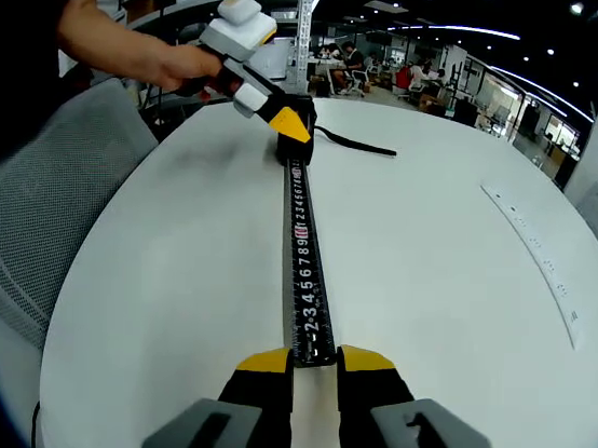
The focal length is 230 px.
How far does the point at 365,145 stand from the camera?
12.85 inches

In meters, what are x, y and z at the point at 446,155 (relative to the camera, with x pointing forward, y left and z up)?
(0.355, -0.276, 0.136)

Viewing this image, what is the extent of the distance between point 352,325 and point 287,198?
0.136 metres

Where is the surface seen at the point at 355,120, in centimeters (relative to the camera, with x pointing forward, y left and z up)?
(44.5, -11.7, 22.5)

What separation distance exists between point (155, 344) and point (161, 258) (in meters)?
0.079

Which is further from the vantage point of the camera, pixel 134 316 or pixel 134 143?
pixel 134 143

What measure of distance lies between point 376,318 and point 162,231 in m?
0.207

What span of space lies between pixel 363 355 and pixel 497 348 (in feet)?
0.456

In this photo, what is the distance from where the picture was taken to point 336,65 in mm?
3510

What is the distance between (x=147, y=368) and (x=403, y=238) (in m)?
0.238

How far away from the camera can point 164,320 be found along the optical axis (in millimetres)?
135

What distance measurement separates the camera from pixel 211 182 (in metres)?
0.259

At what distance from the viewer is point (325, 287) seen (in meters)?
0.148

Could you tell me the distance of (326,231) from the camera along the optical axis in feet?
0.659

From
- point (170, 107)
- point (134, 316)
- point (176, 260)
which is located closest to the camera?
point (134, 316)

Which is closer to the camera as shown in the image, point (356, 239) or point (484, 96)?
point (356, 239)

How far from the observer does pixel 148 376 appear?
10.2 cm

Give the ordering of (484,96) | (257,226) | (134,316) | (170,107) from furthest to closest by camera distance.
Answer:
(484,96)
(170,107)
(257,226)
(134,316)

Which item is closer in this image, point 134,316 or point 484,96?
point 134,316

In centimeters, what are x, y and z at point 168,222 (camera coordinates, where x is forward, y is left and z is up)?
(20.8, 13.4, 0.3)

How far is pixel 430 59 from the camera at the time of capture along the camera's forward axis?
3.958 metres

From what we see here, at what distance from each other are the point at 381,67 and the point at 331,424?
6.175 meters

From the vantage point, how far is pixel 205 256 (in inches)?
7.04
